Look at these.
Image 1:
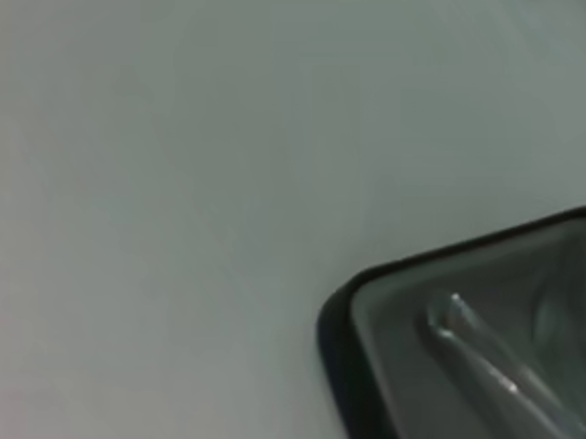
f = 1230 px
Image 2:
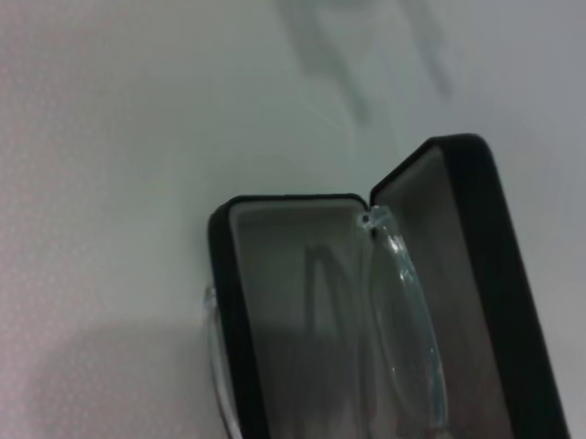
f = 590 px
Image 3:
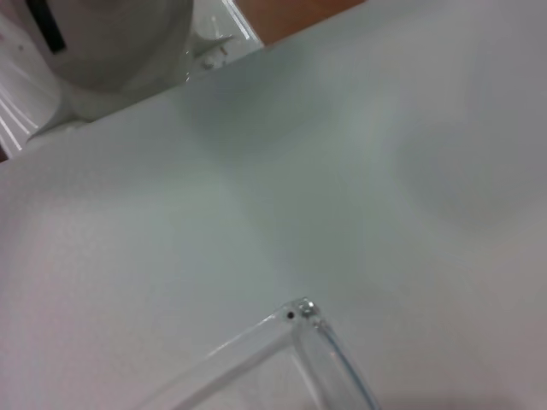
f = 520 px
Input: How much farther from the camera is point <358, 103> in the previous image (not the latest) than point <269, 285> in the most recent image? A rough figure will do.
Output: 5cm
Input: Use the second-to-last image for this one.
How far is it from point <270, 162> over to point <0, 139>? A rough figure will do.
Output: approximately 10cm
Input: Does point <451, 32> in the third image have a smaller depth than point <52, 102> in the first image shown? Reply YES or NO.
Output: NO
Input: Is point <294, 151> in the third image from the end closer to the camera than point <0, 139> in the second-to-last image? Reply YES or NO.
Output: NO
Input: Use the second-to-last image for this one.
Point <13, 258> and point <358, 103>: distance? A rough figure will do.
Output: approximately 17cm
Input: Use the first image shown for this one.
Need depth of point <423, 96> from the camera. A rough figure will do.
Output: approximately 26cm
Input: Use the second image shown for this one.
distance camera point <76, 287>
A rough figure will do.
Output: approximately 19cm
